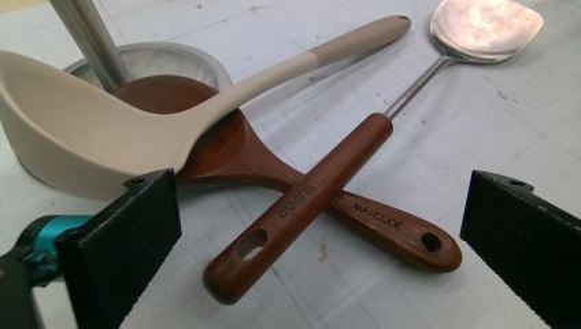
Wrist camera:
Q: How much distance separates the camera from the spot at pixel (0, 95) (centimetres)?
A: 10 cm
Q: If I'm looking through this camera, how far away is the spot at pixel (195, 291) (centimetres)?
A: 15 cm
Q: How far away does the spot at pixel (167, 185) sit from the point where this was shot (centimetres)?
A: 9 cm
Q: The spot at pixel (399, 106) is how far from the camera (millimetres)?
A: 219 mm
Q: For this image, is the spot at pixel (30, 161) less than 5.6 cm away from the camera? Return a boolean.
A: False
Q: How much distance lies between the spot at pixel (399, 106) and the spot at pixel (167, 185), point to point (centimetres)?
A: 18 cm
